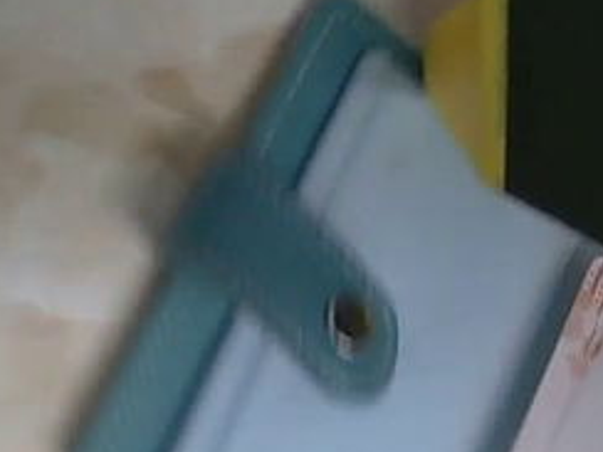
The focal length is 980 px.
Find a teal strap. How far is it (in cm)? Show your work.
Pixel: (245, 230)
Edge pixels: (263, 319), (332, 235)
Size in pixels = √((332 - 263)² + (319 - 235)²) = 109 px
Physical size ≈ 2.1 cm
Depth = focal length × physical size / size in pixels = 980 × 2.1 / 109 = 18.9 cm
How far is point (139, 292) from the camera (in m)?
0.172
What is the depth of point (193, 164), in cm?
17.5
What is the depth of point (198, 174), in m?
0.176
